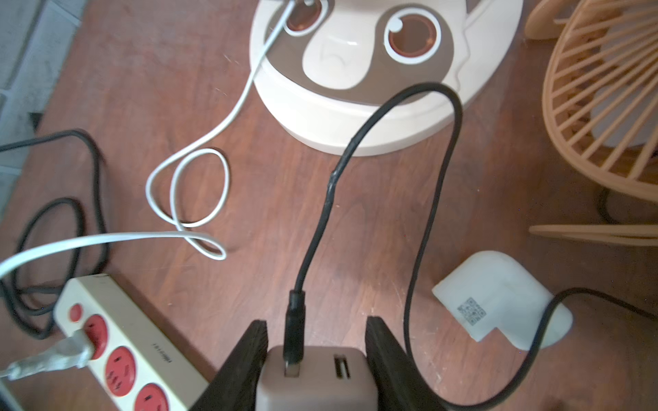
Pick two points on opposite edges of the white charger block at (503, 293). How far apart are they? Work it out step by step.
Actual span ~ 4.5 cm
Opposite edges: (468, 332), (526, 270)
Apparent span = sqrt((526 - 468)**2 + (332 - 270)**2) = 85 px
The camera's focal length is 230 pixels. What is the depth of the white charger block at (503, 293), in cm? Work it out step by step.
Distance from the camera = focal length * actual span / apparent span = 230 * 4.5 / 85 = 12.2 cm
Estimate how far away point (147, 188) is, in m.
0.25
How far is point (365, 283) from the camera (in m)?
0.18
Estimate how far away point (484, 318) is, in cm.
12.8
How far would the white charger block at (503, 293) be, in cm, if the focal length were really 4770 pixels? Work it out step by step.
Distance from the camera = focal length * actual span / apparent span = 4770 * 4.5 / 85 = 252.5 cm
